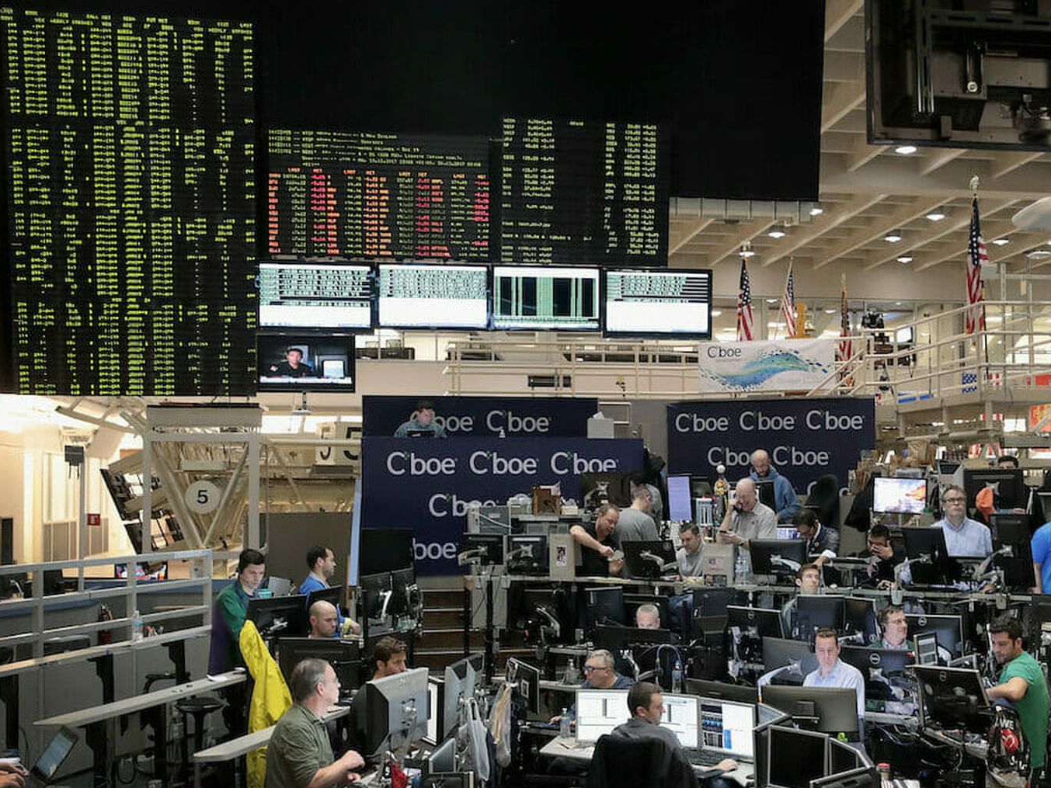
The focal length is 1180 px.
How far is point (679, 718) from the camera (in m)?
7.738
